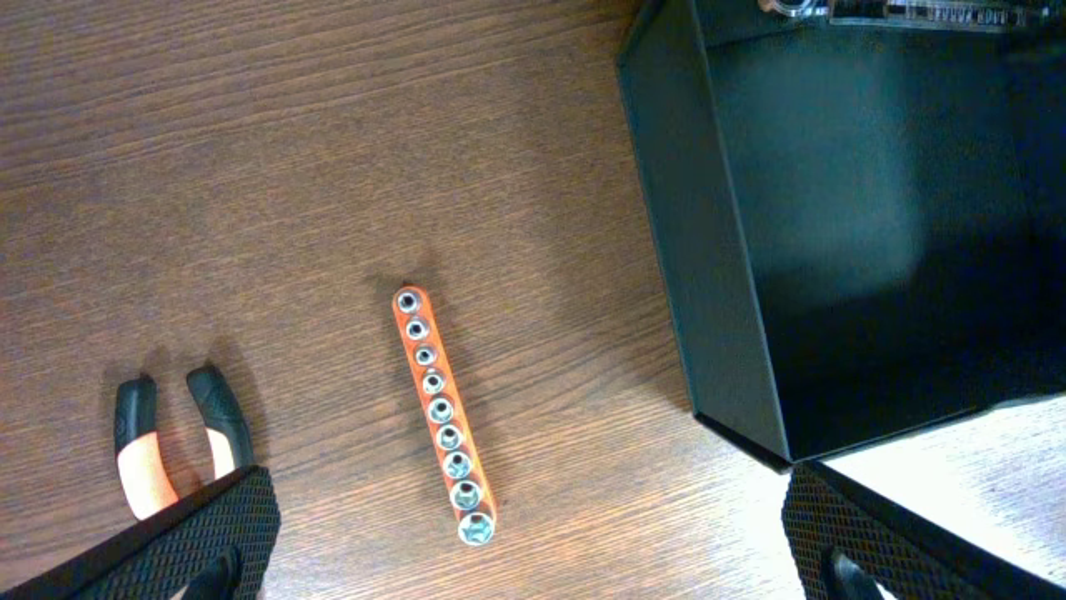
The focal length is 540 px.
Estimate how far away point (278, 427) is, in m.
0.254
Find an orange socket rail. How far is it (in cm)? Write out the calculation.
Position in the image: (412, 309)
Edges: (408, 286), (483, 541)
Apparent size = sqrt((483 - 408)**2 + (541 - 286)**2) = 266 px
Real size ~ 11.9 cm
Distance from the camera = focal length * real size / apparent size = 540 * 11.9 / 266 = 24.2 cm
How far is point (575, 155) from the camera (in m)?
0.263
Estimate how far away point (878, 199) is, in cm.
27.5
